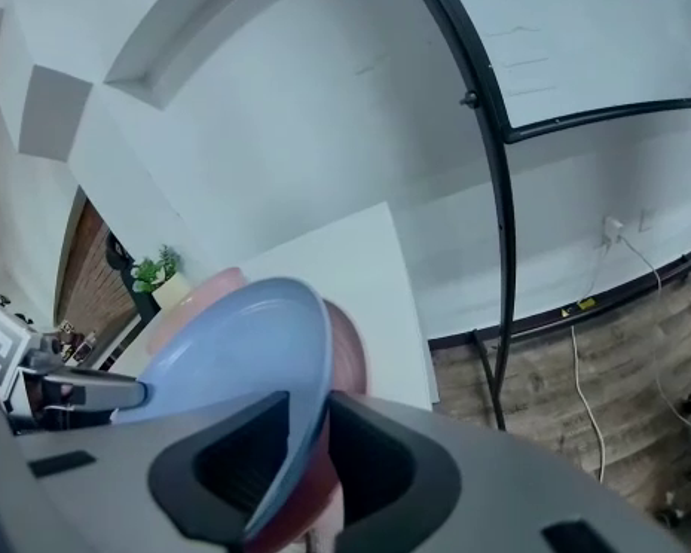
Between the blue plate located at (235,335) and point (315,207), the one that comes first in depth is the blue plate located at (235,335).
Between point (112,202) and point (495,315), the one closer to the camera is point (112,202).
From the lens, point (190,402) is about 158 mm away.
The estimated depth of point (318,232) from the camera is 499 mm.
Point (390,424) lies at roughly 74 mm from the camera.
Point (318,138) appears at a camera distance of 553 mm.
